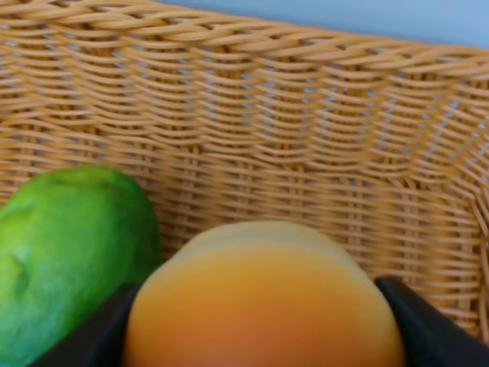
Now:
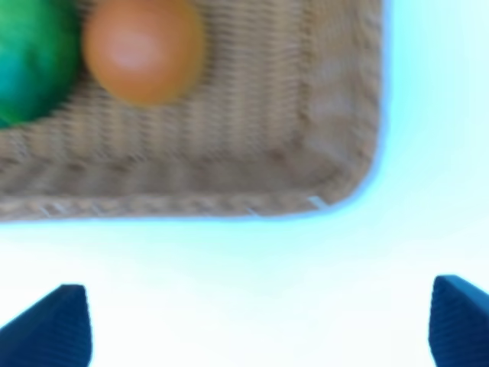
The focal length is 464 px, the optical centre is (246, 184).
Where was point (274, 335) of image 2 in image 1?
out of view
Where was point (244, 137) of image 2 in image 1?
out of view
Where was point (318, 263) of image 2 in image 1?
out of view
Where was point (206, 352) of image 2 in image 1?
out of view
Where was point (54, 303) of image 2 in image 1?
on the gripper
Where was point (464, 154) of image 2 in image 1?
out of view
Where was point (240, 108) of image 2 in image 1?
out of view
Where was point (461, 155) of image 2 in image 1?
out of view
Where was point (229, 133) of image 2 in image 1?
out of view
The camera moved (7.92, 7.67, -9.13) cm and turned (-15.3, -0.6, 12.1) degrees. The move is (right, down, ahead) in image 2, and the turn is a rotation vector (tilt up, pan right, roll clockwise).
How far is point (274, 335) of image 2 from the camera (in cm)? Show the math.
Match in image 1: out of view, so can't triangulate
Depth: about 32.1 cm
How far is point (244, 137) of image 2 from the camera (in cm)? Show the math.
Match in image 1: out of view, so can't triangulate
Depth: about 30.4 cm
